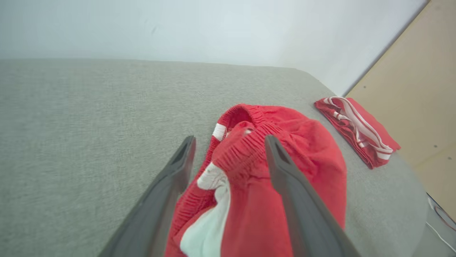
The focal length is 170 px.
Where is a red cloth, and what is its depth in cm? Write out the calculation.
Pixel: (364, 133)
Endpoints: (332, 97), (388, 161)
Size in the image = √((388 - 332)² + (161 - 97)²) = 85 px
Real size ≈ 14.8 cm
Depth = focal length · real size / size in the image = 170 · 14.8 / 85 = 29.6 cm
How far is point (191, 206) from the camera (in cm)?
13.7
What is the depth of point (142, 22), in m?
0.389
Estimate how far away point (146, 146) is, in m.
0.180
